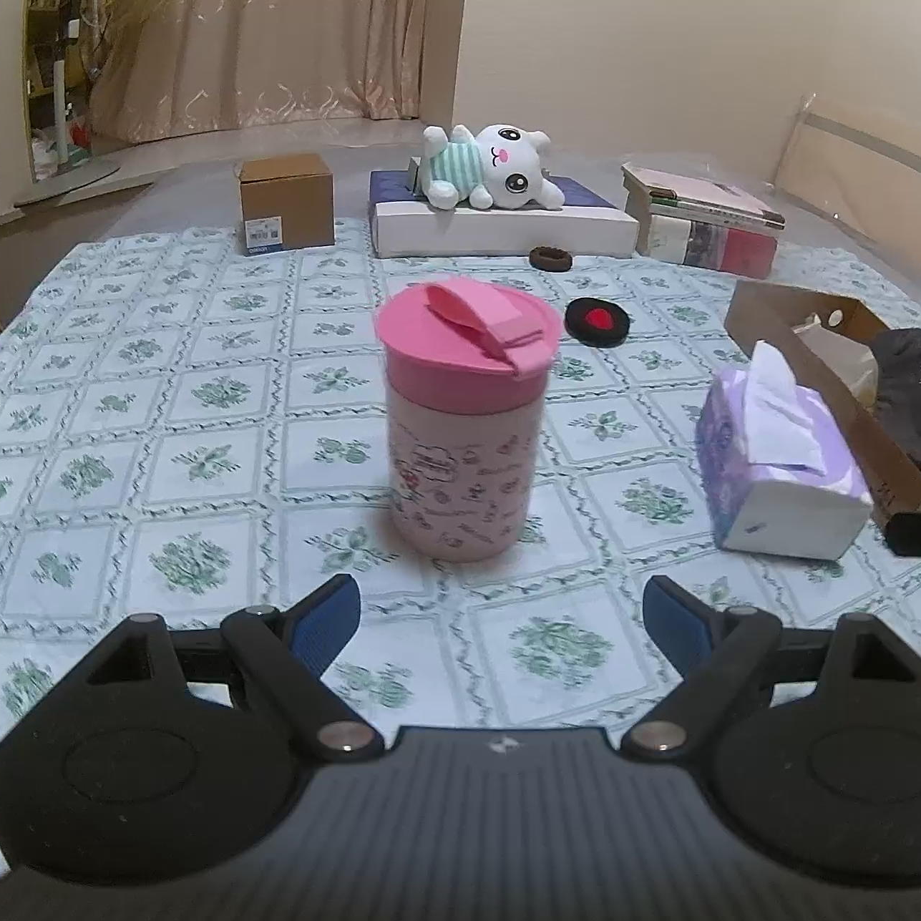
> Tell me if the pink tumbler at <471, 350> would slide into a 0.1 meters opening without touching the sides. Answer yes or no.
yes
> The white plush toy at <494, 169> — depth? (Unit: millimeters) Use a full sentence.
The white plush toy at <494, 169> lies at roughly 601 millimeters from the camera.
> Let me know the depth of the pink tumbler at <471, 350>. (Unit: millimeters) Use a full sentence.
The pink tumbler at <471, 350> has a depth from the camera of 230 millimeters.
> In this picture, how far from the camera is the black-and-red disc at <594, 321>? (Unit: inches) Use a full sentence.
The black-and-red disc at <594, 321> appears at a camera distance of 20.8 inches.
